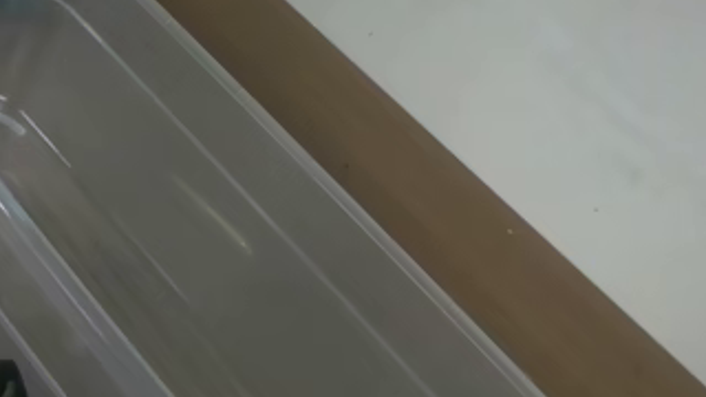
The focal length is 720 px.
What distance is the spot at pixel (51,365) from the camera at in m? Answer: 0.205
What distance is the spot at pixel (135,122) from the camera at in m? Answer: 0.341
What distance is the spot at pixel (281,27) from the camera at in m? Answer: 0.670
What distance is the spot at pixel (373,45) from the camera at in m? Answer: 0.692
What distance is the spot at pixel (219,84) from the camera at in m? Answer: 0.311
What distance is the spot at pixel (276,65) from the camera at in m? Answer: 0.603
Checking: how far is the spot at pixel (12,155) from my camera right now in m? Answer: 0.357
